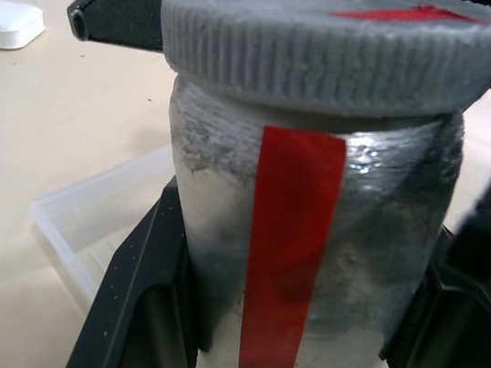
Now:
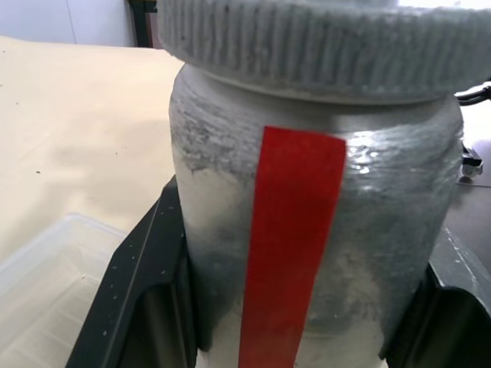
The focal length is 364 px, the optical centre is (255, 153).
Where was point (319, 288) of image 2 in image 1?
moved
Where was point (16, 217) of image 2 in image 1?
[136, 127]
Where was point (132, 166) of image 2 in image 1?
hidden
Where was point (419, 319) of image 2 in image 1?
on the gripper
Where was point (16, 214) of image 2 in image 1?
[136, 123]
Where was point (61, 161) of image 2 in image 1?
hidden
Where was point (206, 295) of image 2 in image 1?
on the gripper
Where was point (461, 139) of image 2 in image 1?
on the gripper
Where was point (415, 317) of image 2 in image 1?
on the gripper
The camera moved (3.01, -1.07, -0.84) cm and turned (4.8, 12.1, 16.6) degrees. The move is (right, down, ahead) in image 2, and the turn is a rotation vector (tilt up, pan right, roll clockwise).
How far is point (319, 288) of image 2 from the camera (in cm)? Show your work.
Match in image 1: it moved, so can't triangulate
Depth ≈ 5.5 cm
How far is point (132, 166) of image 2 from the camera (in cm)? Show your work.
Match in image 1: hidden, so can't triangulate
Depth ≈ 33.7 cm
